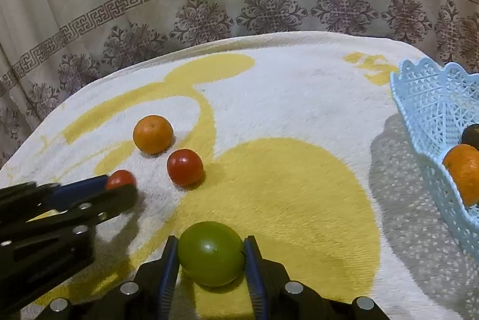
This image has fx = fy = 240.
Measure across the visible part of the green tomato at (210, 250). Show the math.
Actual size ≈ 3.5 cm
Opposite edges: (207, 221), (214, 288)
Size in the image = √((214 − 207)² + (288 − 221)²) = 67 px
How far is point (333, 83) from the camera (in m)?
0.220
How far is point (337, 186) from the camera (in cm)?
14.5
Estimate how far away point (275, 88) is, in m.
0.249
